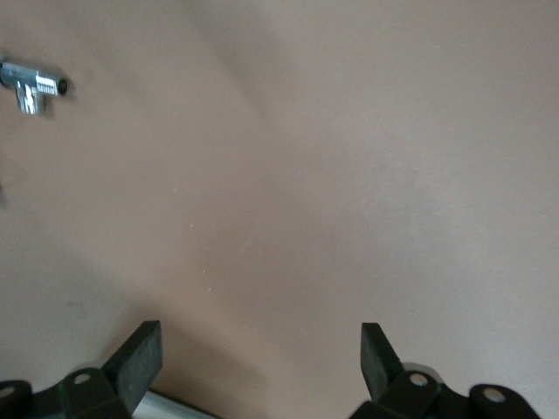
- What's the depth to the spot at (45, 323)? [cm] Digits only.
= 42.9
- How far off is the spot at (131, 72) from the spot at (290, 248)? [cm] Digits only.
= 22.1
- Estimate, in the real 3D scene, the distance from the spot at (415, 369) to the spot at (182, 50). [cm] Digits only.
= 27.9
